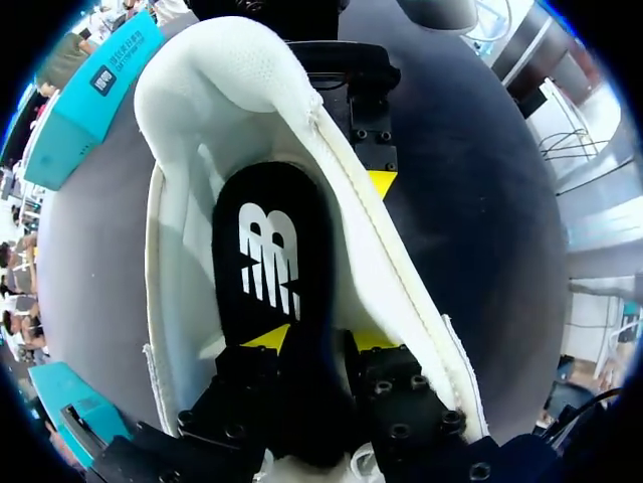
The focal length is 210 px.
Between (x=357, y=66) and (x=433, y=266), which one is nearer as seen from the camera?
(x=357, y=66)

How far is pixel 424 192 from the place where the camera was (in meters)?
0.143

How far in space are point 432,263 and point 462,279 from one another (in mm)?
31

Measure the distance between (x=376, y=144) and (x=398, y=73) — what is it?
46 millimetres

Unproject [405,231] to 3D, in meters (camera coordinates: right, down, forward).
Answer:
(0.060, -0.010, 0.140)

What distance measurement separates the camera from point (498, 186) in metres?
0.141

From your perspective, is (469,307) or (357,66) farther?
(469,307)

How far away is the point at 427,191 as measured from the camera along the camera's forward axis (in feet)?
0.469

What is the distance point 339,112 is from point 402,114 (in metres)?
0.057

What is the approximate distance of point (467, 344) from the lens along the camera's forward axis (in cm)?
12.7

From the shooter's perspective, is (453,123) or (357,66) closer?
(357,66)

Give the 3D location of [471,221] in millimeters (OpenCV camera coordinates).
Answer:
(122, -20, 139)

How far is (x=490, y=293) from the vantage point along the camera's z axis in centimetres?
13.1

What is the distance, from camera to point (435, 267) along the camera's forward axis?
0.136 metres

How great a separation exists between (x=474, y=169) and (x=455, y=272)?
0.096m

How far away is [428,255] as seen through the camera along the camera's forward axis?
137 mm

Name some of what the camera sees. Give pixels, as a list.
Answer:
- white shoe (231, 92)

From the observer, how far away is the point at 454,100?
15.4 centimetres
